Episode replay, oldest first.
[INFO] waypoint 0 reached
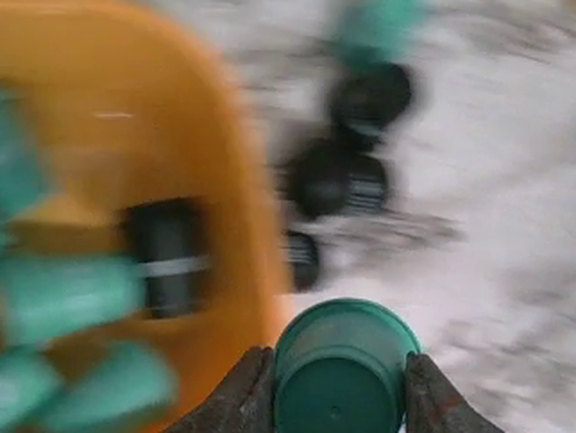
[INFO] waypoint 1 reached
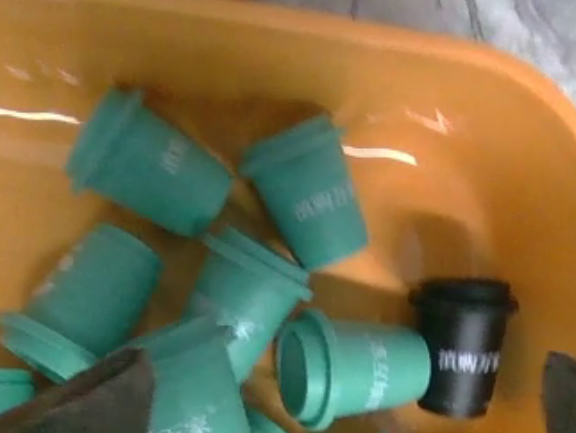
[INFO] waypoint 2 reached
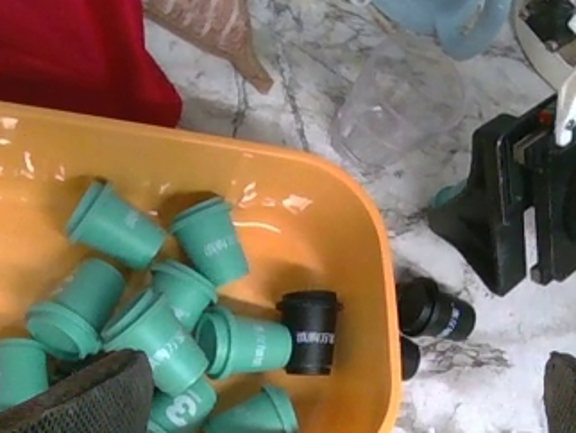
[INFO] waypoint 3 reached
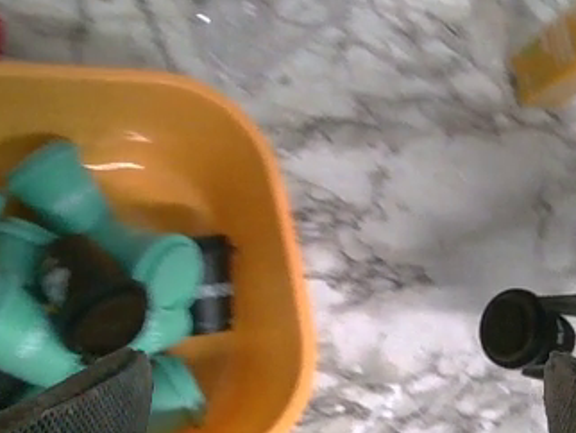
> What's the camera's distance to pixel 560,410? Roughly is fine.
5 inches.
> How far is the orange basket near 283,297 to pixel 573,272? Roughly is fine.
10 inches.
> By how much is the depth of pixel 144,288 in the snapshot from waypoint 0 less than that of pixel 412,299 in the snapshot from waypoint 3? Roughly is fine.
5 inches.
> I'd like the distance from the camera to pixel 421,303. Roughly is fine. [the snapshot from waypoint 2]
15 inches.
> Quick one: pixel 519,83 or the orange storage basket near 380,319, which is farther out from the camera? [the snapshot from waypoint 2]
Pixel 519,83.
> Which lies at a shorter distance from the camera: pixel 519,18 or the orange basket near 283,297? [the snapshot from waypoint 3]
The orange basket near 283,297.
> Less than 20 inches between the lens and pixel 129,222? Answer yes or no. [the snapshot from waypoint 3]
Yes.
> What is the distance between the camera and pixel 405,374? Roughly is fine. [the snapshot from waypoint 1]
8 inches.
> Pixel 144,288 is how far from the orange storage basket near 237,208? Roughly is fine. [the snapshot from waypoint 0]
2 inches.
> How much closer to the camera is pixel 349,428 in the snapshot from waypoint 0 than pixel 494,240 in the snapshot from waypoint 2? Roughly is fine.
9 inches.
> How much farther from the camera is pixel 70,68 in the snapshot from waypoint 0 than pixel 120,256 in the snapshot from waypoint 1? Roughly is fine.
3 inches.
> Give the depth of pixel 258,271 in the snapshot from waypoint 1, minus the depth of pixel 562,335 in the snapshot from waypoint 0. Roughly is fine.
-6 inches.
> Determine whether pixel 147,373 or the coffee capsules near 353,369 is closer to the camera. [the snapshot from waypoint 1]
Pixel 147,373.
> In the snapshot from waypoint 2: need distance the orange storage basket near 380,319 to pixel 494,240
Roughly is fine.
3 inches.
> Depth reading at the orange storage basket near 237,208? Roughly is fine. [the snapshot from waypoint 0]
10 inches.
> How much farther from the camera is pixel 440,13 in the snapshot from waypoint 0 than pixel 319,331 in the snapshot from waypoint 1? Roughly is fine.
6 inches.
